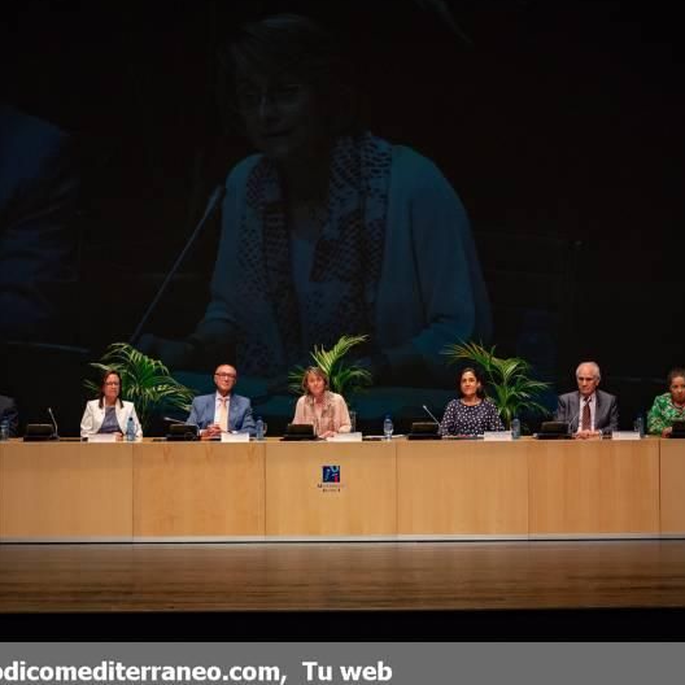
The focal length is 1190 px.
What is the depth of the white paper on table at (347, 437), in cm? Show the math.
Endpoints: (326, 439), (363, 439)
True size ≈ 21.0 cm
Size in pixels = 363 − 326 = 37 px
Distance from the camera = focal length × true size / size in pixels = 1190 × 21.0 / 37 = 675.4 cm
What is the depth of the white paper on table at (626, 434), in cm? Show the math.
Endpoints: (610, 435), (642, 435)
True size ≈ 18.3 cm
Size in pixels = 642 − 610 = 32 px
Distance from the camera = focal length × true size / size in pixels = 1190 × 18.3 / 32 = 680.5 cm
